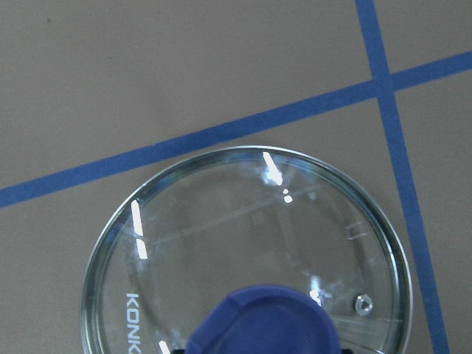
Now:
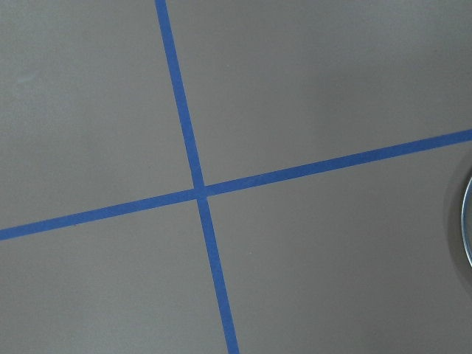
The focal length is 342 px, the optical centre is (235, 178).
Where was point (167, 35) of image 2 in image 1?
out of view
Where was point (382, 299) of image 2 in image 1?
out of view
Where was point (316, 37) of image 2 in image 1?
out of view
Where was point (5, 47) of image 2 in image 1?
out of view
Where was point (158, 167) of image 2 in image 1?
out of view
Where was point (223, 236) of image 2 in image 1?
out of view
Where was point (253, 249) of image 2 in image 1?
out of view
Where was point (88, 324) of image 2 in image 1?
out of view
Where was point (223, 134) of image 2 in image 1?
out of view
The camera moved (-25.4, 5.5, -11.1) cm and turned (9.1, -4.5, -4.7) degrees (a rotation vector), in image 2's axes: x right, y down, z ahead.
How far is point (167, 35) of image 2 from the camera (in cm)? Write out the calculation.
In image 1: out of view, so can't triangulate
Depth by eye ≈ 32.4 cm
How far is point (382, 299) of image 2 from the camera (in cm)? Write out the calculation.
In image 1: out of view, so can't triangulate
Depth by eye ≈ 31.3 cm
